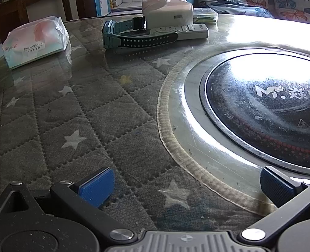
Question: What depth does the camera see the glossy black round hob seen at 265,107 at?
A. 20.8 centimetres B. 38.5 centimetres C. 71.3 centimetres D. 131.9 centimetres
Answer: A

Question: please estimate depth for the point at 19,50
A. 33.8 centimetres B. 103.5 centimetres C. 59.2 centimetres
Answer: A

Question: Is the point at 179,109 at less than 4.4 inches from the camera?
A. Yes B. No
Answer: B

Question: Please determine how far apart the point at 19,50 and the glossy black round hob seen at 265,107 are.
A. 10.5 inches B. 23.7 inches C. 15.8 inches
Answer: C

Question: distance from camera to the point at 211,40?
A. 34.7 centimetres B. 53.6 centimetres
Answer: A

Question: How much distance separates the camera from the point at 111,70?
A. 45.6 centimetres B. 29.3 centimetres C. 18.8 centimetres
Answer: B

